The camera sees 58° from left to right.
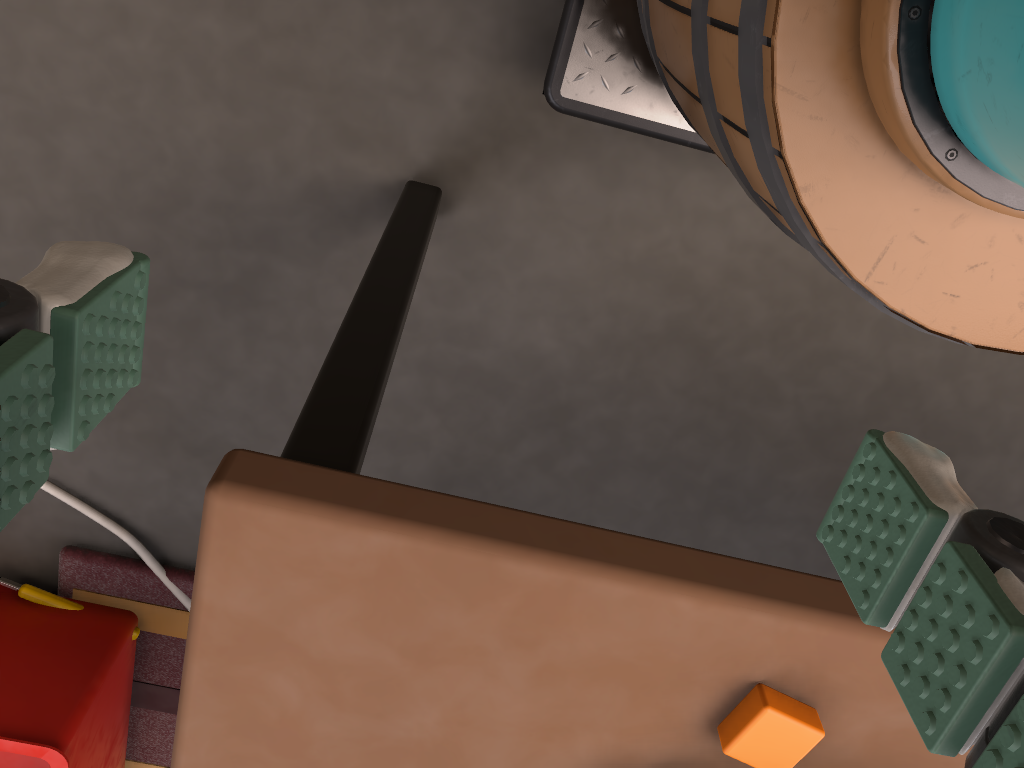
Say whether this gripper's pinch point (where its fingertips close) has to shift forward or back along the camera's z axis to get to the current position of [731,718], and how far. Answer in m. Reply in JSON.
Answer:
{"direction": "forward", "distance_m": 0.407}

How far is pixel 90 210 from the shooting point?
49.12 inches

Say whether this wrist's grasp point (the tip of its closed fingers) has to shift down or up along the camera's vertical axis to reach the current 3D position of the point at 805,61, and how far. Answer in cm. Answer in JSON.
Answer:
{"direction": "up", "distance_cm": 16.2}

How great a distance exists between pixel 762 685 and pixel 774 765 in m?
0.05

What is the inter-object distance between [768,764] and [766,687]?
4.8 centimetres

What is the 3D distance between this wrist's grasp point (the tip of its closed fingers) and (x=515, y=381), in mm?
1207

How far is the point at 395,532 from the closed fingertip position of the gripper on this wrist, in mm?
372

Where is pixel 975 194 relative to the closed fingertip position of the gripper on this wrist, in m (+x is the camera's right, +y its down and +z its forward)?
(0.223, -0.094, 0.289)

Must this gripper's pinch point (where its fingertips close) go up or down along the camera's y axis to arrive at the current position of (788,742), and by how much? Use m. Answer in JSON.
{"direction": "down", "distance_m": 0.210}

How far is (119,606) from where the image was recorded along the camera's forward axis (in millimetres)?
1516

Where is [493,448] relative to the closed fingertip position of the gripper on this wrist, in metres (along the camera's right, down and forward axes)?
(-0.028, 0.096, 1.258)

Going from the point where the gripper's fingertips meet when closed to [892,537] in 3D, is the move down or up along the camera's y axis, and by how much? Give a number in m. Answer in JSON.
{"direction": "down", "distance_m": 0.020}

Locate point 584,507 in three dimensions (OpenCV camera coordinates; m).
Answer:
(0.115, 0.196, 1.455)

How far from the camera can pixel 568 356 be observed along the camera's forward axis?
4.386ft

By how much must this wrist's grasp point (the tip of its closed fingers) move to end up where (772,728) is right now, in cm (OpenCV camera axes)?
(15.4, 20.0, 38.9)

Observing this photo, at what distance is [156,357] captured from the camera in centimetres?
134.6

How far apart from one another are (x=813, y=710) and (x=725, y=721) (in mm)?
53

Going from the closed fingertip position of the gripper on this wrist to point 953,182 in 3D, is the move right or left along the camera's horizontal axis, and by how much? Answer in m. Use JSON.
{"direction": "right", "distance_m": 0.211}

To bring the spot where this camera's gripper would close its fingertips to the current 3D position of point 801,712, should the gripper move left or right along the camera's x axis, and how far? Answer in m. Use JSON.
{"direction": "right", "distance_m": 0.173}

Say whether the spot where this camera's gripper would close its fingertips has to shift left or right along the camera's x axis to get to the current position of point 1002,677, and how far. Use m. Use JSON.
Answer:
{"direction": "right", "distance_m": 0.061}
